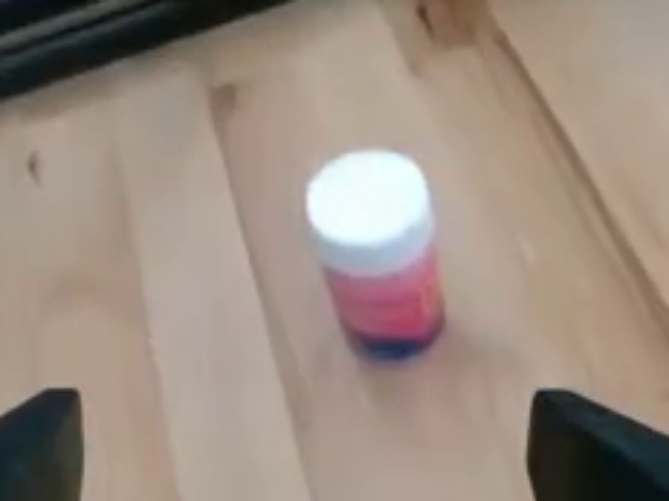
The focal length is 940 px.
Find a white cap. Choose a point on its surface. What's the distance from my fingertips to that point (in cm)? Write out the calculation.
Where the fingertips would meet: at (317, 427), depth ≈ 10.9 cm
White cap: at (366, 195), depth ≈ 29.3 cm
Ahead = object depth - fingertip depth = 29.3 - 10.9 = 18.4 cm
Right of the fingertips ≈ 3.3 cm
Down from the fingertips ≈ -4.1 cm
Straight-line distance = √(ahead² + right² + down²) = √(18.4² + 3.3² + (-4.1)²) = 19.1 cm
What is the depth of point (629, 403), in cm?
31.2
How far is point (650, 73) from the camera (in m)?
0.390
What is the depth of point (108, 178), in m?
0.437
